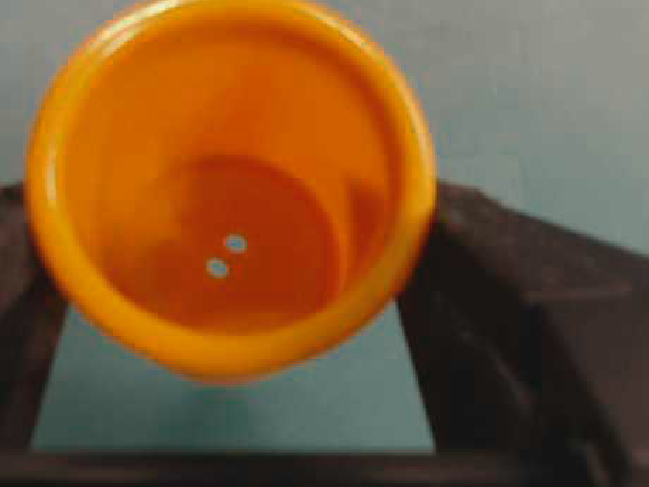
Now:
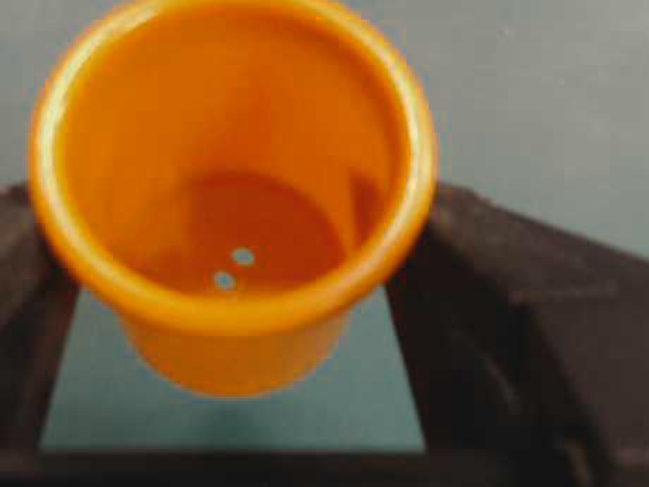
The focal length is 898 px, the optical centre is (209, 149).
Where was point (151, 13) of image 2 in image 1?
moved
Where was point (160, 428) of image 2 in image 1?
hidden
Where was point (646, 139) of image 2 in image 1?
out of view
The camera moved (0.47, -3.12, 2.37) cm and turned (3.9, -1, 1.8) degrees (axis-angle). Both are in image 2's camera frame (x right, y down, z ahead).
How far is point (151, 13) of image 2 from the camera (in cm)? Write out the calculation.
Same point in image 1: it moved, so can't triangulate
Estimated depth ≈ 13.0 cm
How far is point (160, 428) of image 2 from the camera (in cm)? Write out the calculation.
Same point in image 1: hidden, so can't triangulate
Estimated depth ≈ 19.3 cm
